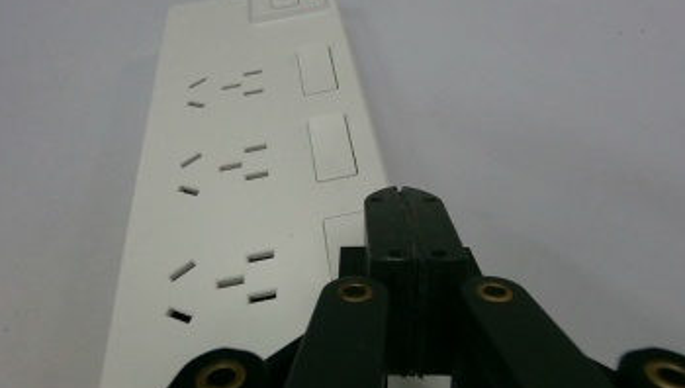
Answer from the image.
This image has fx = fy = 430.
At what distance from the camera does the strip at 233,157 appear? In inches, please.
5.9 in, roughly.
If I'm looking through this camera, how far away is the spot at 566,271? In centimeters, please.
I'd say 13.3 cm.
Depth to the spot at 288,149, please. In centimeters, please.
Its depth is about 14.9 cm.
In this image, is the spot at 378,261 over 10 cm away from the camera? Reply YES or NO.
NO
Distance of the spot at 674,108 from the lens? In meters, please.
Its depth is about 0.168 m.
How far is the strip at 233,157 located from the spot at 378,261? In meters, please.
I'd say 0.089 m.
